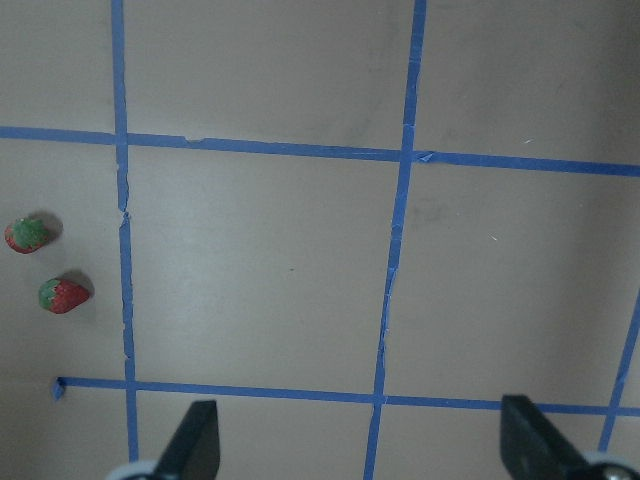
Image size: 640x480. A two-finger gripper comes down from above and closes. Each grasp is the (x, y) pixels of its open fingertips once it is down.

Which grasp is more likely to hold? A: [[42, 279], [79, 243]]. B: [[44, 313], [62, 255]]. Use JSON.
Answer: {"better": "B", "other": "finger_hits_object"}

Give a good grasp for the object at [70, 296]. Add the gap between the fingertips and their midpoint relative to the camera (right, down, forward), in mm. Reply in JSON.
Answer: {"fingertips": [[55, 319], [76, 260]], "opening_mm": 64, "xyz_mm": [-232, 44, 419]}

